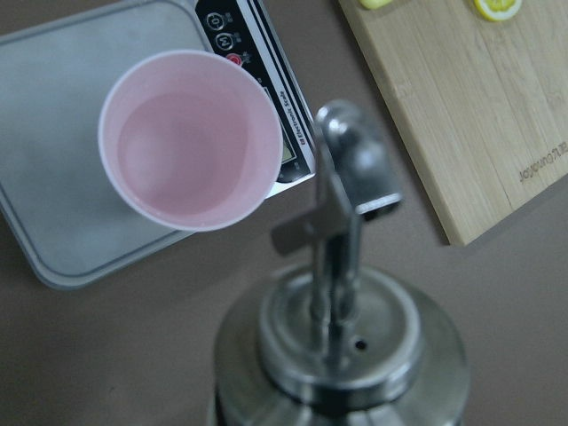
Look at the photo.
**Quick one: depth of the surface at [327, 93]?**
12.9 in

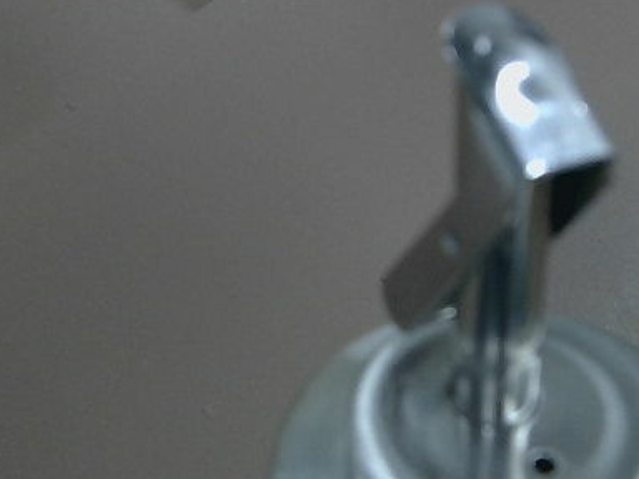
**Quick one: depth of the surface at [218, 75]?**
16.1 in

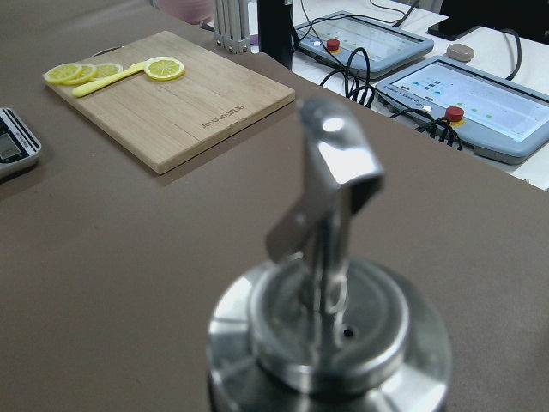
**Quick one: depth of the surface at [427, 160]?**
19.1 in

